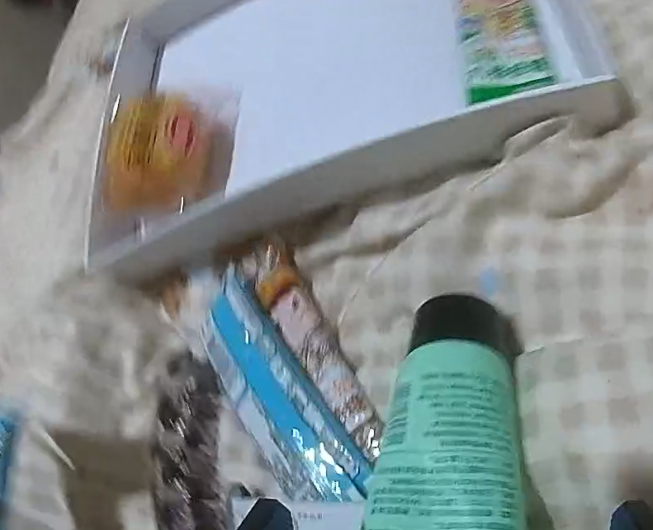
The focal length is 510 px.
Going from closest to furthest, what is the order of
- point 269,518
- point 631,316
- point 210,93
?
1. point 269,518
2. point 631,316
3. point 210,93

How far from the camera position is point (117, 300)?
0.774 ft

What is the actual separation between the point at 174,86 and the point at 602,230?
261mm

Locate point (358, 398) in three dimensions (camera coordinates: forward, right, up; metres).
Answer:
(0.174, 0.011, -0.047)

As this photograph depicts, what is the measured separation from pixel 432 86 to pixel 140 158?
0.136 metres

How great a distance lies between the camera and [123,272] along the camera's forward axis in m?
0.233

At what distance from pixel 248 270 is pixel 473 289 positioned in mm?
99

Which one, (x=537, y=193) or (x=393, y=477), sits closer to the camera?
(x=393, y=477)

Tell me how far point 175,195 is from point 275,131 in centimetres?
5.5

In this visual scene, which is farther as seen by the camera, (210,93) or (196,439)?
(210,93)

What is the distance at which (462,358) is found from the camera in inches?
5.37

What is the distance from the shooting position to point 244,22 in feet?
0.966

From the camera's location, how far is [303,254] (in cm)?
21.9

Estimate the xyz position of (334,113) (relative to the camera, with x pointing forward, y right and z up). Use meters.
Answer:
(0.230, 0.001, 0.071)

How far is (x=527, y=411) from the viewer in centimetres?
13.1

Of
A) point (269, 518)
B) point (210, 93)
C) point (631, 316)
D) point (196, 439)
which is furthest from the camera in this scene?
point (210, 93)

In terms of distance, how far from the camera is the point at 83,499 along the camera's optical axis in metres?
0.195

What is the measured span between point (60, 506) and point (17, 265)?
15.9 centimetres

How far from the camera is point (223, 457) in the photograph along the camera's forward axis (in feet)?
0.612

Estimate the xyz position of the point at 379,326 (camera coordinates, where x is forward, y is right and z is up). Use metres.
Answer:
(0.185, 0.019, -0.023)

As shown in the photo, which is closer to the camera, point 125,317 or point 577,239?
point 577,239

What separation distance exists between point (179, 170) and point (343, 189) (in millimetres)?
81

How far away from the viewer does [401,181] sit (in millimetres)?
199
